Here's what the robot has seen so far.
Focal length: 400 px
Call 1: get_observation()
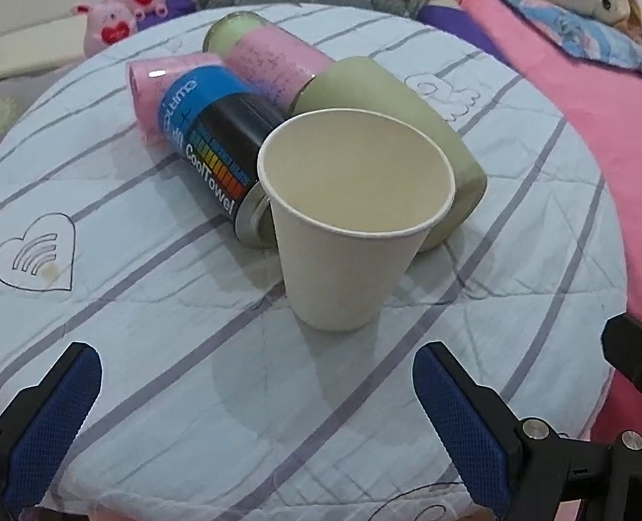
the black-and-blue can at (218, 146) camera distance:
0.190 m
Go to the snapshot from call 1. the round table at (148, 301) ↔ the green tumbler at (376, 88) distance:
0.168 m
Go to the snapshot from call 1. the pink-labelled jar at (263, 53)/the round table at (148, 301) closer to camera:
the round table
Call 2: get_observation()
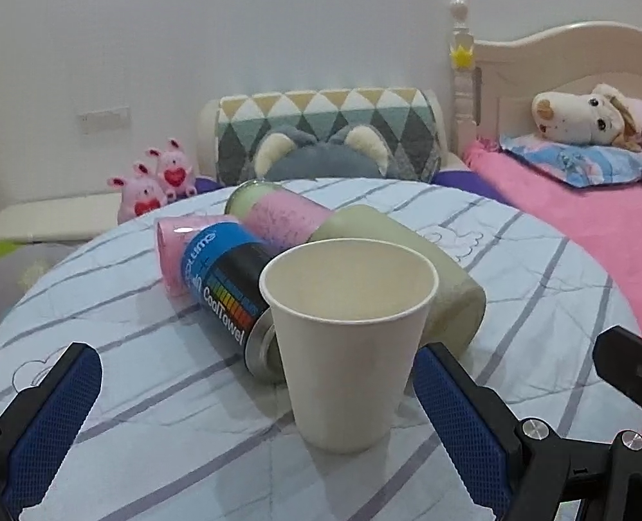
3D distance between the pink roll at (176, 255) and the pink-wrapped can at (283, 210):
0.087 m
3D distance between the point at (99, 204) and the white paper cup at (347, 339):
1.428 m
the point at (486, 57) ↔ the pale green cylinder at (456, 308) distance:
1.230 m
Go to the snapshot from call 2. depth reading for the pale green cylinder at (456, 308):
0.196 m
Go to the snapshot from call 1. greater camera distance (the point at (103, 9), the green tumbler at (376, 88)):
the point at (103, 9)
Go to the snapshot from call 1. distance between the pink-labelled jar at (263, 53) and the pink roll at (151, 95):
0.082 m
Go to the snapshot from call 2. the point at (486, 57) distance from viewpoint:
1.099 m
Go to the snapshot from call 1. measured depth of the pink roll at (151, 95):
0.220 m
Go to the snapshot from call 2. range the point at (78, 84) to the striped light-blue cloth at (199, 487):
1.526 m
